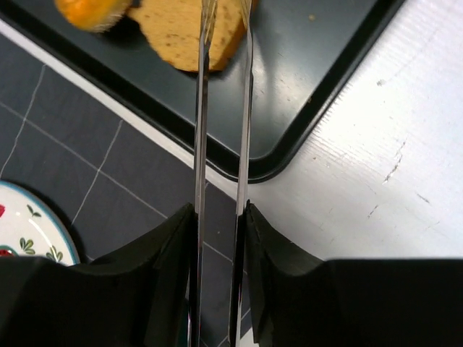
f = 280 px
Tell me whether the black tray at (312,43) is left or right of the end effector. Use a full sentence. To center on the black tray at (312,43), the arm must translate right.
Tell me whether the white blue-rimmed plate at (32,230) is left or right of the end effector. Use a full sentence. To center on the white blue-rimmed plate at (32,230), the arm must translate left.
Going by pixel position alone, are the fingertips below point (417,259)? No.
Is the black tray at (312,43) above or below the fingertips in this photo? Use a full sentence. The black tray at (312,43) appears above the fingertips in the photo.
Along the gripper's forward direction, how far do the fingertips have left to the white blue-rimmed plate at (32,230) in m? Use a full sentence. The along-axis distance from the fingertips to the white blue-rimmed plate at (32,230) works out to 0.061 m.
